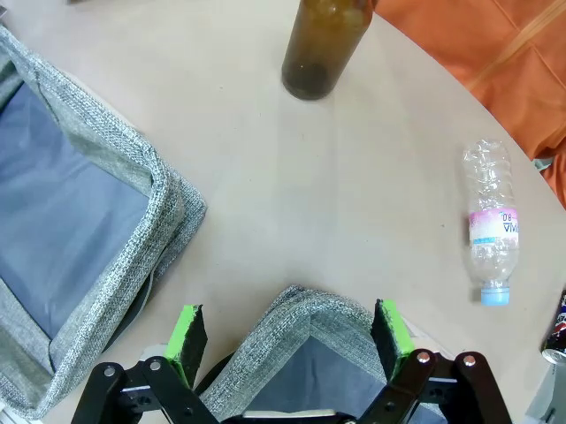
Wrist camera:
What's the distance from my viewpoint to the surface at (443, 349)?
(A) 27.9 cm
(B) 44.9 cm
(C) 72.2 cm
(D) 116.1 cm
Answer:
A
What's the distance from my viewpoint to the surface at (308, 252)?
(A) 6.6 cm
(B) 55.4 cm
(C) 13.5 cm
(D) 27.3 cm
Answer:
D
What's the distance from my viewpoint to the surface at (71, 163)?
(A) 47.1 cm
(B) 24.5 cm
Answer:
B
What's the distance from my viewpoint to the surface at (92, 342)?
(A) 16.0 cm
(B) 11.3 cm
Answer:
A
